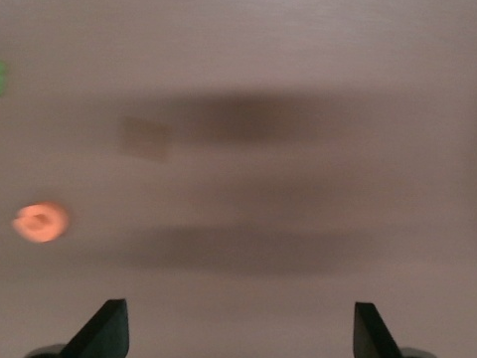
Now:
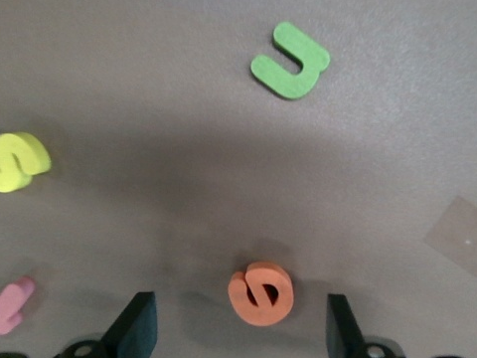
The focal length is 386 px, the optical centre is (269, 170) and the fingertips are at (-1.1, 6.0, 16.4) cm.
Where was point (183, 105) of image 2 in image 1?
out of view
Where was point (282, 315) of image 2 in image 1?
[56, 230]
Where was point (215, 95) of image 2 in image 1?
out of view
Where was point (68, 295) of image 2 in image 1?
out of view
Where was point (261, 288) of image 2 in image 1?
[34, 218]
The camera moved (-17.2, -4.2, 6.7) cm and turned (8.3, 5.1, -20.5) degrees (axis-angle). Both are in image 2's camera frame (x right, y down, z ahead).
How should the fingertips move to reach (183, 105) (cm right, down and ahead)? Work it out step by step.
In image 1: out of view, so can't triangulate
Depth ≈ 15.4 cm
Right of the camera = (x - centre x) · depth / focal length = (183 - 269) · 15.4 / 386 = -3.4 cm
Down from the camera = (y - centre y) · depth / focal length = (105 - 170) · 15.4 / 386 = -2.6 cm
Offset = (right, down, depth) - fingertips = (-3.4, -2.6, 15.4) - (-1.1, 6.0, 16.4) = (-2.3, -8.6, -1.0) cm
Would closing now pinch that exact spot? no
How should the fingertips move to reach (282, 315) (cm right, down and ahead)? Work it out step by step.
In image 1: (56, 230)
Lens distortion: small
Corrected for the turn = (56, 230) rotated by (-8.3, -5.1, 20.5) degrees = (-14, 201)
Shift in x = -14 - 282 = -296 px
Pixels from centre = -14 - 269 = -283 px
Depth = (focal length · move right - pixels from centre · move ahead) / shift = (386 · (-17.2) - (-283) · 6.7) / (-296) = (-6639.2 - (-1896.1)) / (-296) = -4743.1 / (-296) = 16.0 cm
Right of the camera = (x - centre x) · depth / focal length = (282 - 269) · 16.0 / 386 = 0.5 cm
Down from the camera = (y - centre y) · depth / focal length = (315 - 170) · 16.0 / 386 = 6.0 cm
Offset = (right, down, depth) - fingertips = (0.5, 6.0, 16.0) - (-1.1, 6.0, 16.4) = (1.6, 0.0, -0.4) cm
Would closing now pinch that exact spot? yes
